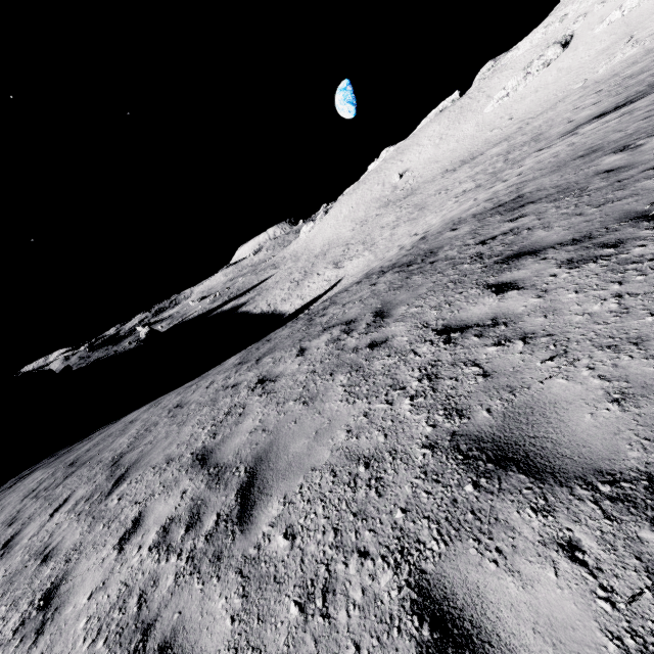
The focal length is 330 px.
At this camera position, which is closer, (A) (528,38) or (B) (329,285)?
(B) (329,285)

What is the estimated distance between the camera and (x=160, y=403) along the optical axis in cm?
1245

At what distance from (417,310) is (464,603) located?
14.3 feet

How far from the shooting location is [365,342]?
5.57 metres

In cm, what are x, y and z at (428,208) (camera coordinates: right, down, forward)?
(1114, -1293, 3581)

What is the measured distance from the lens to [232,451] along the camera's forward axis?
4531 millimetres

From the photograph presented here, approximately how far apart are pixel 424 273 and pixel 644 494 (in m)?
6.46

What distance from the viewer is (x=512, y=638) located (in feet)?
4.77

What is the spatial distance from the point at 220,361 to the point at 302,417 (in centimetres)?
3228

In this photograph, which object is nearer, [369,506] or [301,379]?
[369,506]

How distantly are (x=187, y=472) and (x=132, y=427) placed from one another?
24.2 feet

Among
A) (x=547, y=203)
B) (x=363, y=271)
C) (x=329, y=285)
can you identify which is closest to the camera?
(x=547, y=203)

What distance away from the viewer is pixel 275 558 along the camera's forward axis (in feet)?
8.29

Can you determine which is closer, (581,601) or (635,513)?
(581,601)

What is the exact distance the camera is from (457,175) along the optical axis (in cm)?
4206

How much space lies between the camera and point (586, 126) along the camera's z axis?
1855 centimetres

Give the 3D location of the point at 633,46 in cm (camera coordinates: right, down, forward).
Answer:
(3217, -2949, 3438)

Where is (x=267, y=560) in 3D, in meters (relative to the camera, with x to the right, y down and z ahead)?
(-0.47, 1.82, 2.55)

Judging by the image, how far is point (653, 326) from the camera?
2551mm

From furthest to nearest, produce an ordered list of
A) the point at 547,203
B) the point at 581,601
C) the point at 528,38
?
the point at 528,38 → the point at 547,203 → the point at 581,601

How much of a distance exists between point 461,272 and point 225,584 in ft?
19.0

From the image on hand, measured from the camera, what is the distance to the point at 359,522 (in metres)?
2.40

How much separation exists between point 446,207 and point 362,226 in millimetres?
32181
